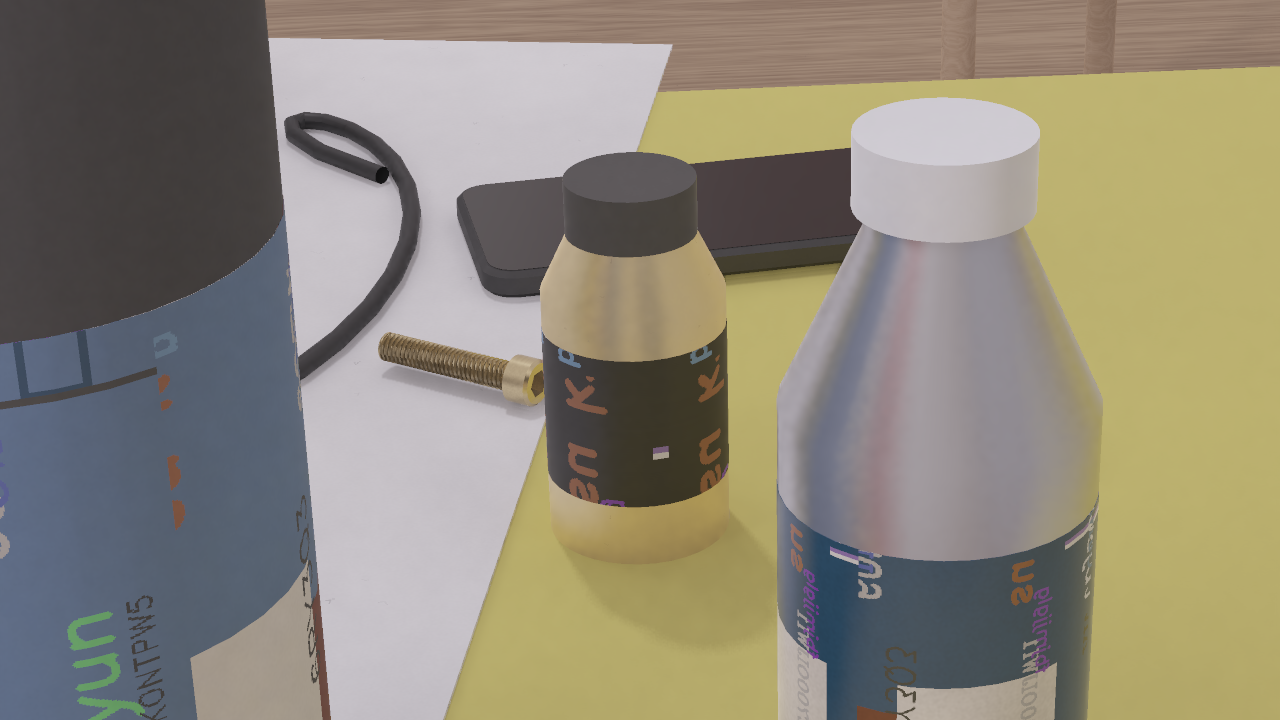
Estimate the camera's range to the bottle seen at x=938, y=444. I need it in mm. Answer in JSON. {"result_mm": 431}
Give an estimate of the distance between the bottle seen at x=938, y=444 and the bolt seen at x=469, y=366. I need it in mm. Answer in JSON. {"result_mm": 285}
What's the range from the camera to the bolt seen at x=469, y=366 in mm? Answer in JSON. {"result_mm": 701}
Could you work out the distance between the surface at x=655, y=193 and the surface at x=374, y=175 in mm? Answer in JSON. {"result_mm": 251}
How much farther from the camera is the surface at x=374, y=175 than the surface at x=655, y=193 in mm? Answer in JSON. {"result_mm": 236}
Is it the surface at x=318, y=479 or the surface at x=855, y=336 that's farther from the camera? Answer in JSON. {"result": "surface at x=318, y=479"}
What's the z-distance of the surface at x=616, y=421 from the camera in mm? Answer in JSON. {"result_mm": 610}
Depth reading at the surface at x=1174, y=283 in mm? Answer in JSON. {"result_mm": 757}
